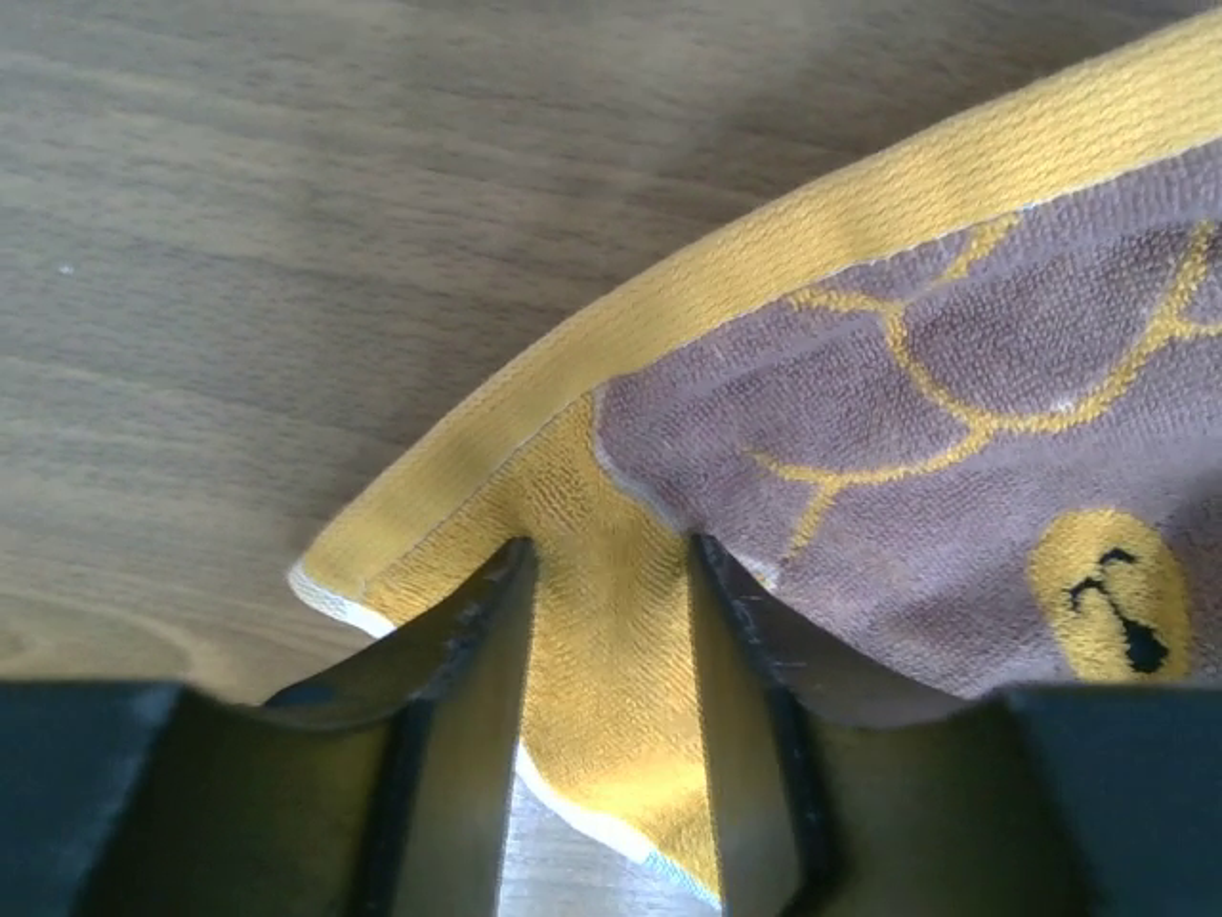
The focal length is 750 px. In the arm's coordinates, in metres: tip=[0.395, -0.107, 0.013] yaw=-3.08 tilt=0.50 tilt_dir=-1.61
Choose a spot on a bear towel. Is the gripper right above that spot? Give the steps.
Bear towel: at (917, 363)
Spot straight below the gripper: (597, 553)
Error right in the picture ≈ 0.058 m
Error up in the picture ≈ 0.038 m
Picture right, in the arm's axes = (cos(yaw), sin(yaw)) = (cos(-3.08), sin(-3.08)) = (-0.998, -0.062)
Picture up, in the arm's axes = (-sin(yaw), cos(yaw)) = (0.062, -0.998)
Move = error right × picture right + error up × picture up = 0.058 × (-0.998, -0.062) + 0.038 × (0.062, -0.998) = (-0.056, -0.042) m
Target = tip + move = (0.395, -0.107) + (-0.056, -0.042) = (0.339, -0.149) m
Length of the move = √((-0.056)² + (-0.042)²) = 0.070 m
Lined up (within 0.02 m)? 0.070 ≥ 0.02, so no
